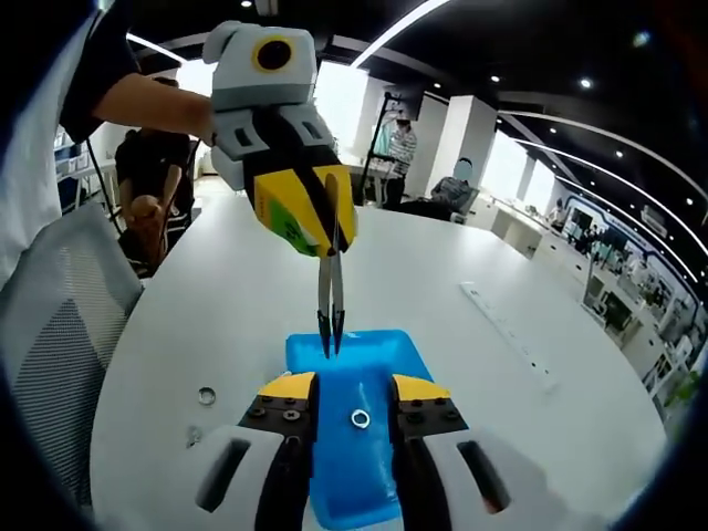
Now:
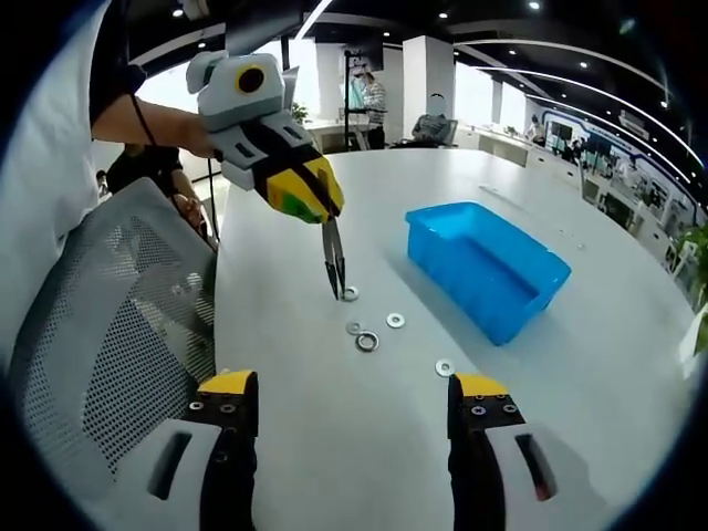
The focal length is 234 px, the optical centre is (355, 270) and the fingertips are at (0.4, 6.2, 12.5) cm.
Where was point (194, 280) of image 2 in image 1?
[114, 317]
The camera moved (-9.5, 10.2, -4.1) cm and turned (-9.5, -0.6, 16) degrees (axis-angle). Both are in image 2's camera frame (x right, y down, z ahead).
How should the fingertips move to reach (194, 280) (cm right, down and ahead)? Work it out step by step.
In image 1: (114, 317)
Lens distortion: too large to triangulate
Depth by eye ≈ 23.5 cm
Right of the camera ≈ -19.5 cm
Down from the camera ≈ 1.2 cm
From the fingertips = (right, down, depth) - fingertips = (-19.5, 1.2, 23.5) - (0.4, 6.2, 12.5) = (-19.9, -5.0, 11.0) cm
Between the fingers? no
